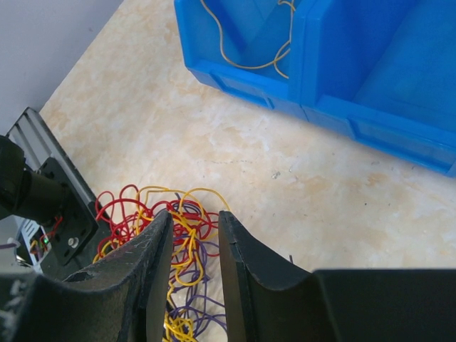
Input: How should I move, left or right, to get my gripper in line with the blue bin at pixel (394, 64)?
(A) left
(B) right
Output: (B) right
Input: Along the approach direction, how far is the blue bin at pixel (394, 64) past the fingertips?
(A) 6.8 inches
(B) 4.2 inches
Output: (A) 6.8 inches
